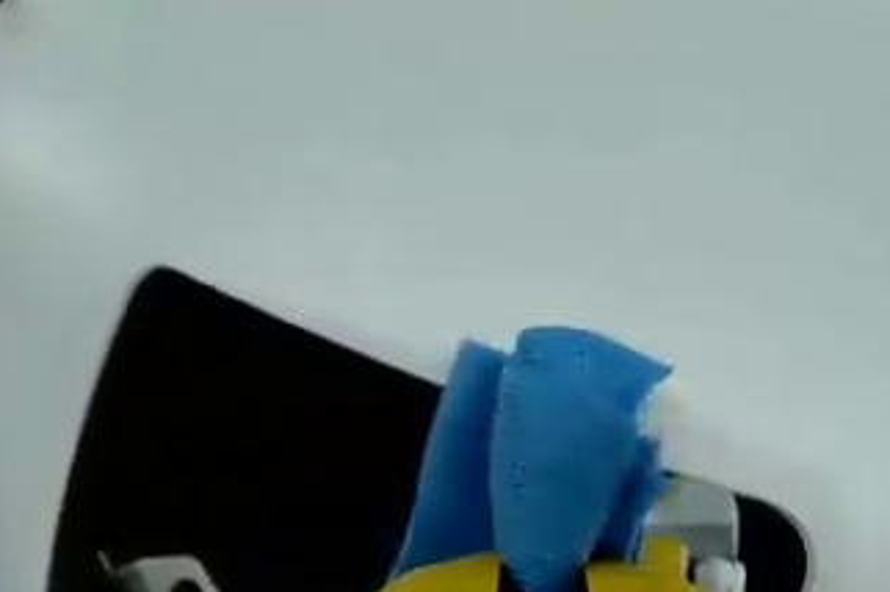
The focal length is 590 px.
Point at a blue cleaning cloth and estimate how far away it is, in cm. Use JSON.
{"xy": [540, 471], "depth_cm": 10.2}
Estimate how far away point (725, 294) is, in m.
0.14
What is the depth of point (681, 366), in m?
0.14
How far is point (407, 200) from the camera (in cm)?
17.3
